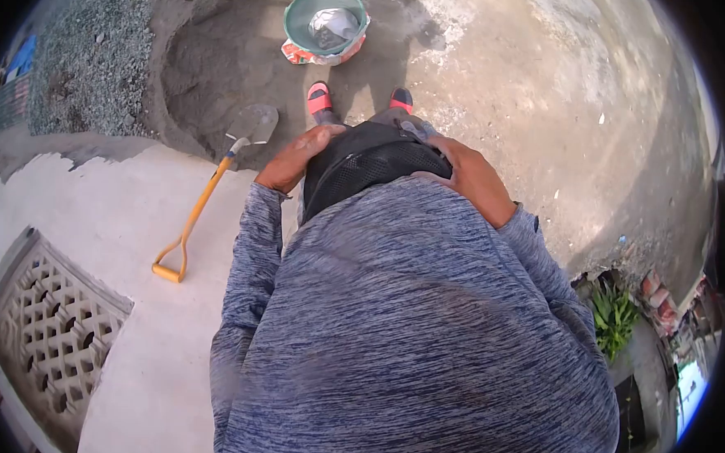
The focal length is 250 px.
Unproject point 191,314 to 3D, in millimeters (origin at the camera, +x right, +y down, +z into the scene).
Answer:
(-451, 230, 527)

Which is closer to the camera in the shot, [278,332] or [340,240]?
[278,332]

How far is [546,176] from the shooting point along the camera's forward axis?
133.3 centimetres

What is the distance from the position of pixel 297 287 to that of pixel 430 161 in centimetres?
23.7

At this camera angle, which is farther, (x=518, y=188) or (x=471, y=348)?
(x=518, y=188)

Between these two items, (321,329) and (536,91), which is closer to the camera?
(321,329)

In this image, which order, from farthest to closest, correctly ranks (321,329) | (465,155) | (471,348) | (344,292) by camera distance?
(465,155) > (344,292) > (321,329) > (471,348)

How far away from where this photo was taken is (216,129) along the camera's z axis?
1.214 metres

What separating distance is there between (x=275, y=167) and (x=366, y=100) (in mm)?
1021

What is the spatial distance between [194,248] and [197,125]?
2.670 ft

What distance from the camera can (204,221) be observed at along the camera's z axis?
894 millimetres

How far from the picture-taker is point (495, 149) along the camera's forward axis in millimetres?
1269

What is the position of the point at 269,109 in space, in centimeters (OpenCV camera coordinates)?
(-47.8, -62.4, 116.7)

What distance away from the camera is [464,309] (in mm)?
205

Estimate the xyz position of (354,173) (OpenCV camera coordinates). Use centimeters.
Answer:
(-1.1, -7.3, 34.2)

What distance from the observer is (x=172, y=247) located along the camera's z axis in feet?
2.207

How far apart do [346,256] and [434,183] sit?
14.4 cm

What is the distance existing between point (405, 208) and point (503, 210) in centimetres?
13.2

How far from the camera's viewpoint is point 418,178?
0.314 m

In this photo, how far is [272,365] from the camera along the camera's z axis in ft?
0.702

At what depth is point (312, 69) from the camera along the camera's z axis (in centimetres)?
108.1

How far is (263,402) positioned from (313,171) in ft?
1.140

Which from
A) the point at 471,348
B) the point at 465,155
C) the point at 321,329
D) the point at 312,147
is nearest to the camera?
the point at 471,348
